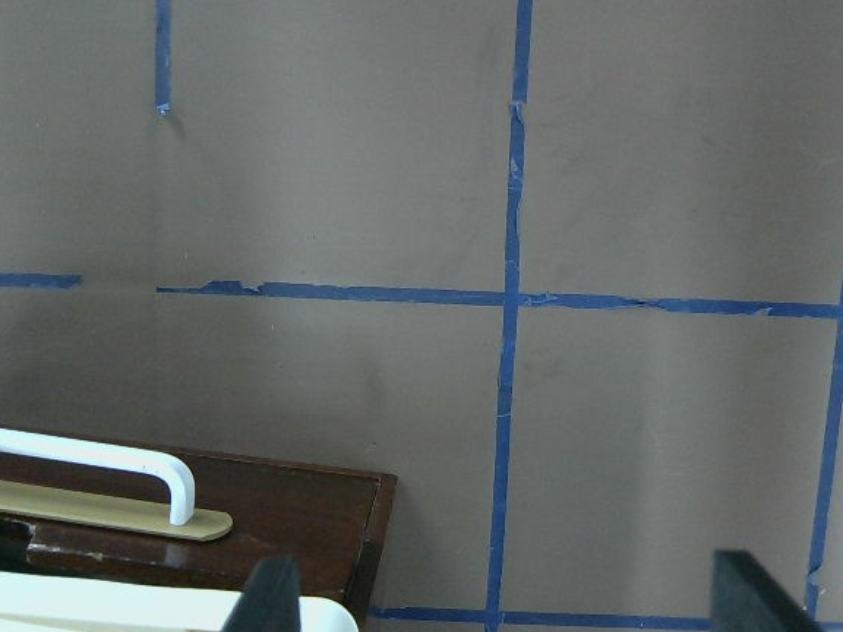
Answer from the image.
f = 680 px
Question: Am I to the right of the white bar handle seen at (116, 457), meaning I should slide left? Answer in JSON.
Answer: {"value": true}

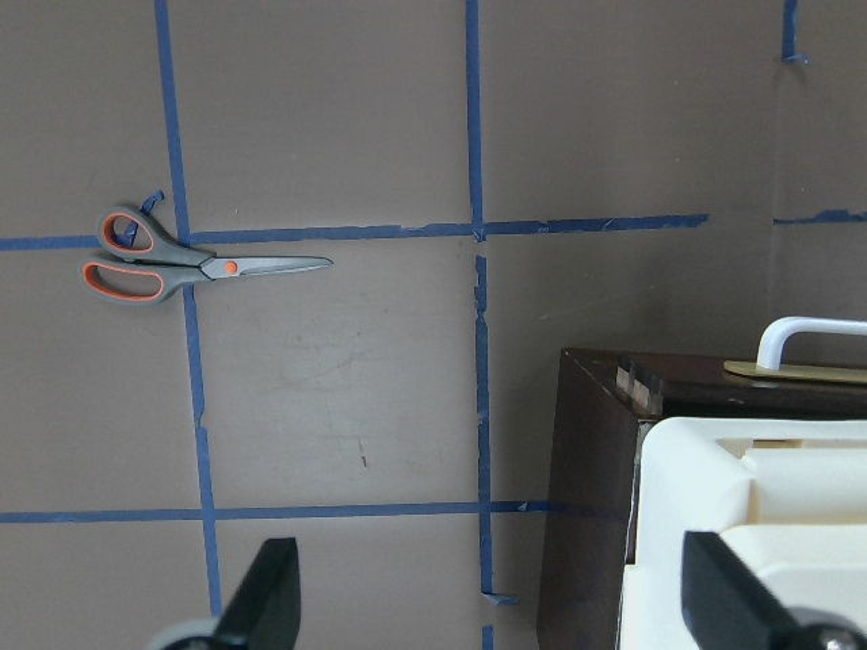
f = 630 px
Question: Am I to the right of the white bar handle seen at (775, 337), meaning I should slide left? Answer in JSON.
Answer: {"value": false}

